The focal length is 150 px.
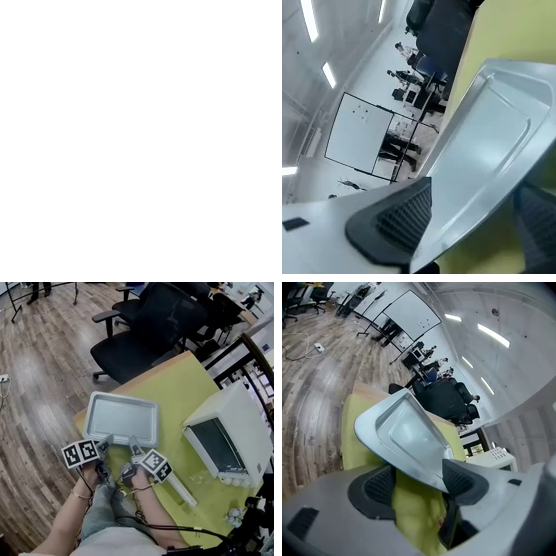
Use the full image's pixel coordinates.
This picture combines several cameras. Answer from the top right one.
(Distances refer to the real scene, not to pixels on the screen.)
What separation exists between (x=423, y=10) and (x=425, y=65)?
113.0 centimetres

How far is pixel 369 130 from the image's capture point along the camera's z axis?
2.725 meters

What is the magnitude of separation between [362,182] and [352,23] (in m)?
4.925

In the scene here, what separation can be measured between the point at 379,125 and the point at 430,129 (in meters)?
1.060

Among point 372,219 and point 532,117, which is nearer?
point 372,219

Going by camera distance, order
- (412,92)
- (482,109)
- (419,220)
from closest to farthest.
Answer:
1. (419,220)
2. (482,109)
3. (412,92)

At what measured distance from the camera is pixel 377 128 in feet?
8.942

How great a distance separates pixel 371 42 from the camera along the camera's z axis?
4.822 meters

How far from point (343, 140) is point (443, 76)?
205.1 cm

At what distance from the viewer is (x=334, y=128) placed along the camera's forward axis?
8.790 ft

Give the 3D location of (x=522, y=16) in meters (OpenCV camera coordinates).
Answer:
(0.167, -0.208, 0.166)

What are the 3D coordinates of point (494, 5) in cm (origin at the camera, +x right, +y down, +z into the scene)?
(19.9, -39.2, 30.4)

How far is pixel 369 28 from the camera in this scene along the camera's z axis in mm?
4783

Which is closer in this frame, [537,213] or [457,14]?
[537,213]

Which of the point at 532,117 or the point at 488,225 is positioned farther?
the point at 488,225

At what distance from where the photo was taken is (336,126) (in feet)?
8.769

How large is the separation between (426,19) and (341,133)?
2390 millimetres

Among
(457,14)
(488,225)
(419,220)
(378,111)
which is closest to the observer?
(419,220)

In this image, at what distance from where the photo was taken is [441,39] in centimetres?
92.5

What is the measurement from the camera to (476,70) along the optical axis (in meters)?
0.287

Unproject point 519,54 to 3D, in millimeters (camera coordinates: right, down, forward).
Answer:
(137, -115, 159)

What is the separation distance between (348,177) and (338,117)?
245.5cm

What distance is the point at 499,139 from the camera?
0.134m
